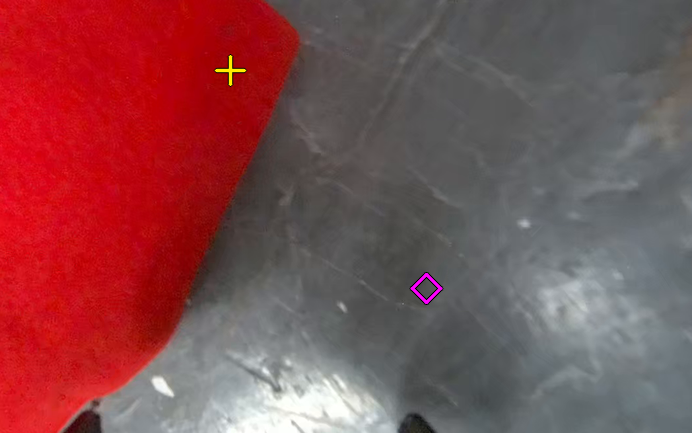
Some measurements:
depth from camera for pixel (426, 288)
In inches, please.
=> 4.2 inches.
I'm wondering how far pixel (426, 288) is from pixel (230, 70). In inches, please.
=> 2.5 inches.
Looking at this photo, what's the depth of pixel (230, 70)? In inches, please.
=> 3.8 inches.
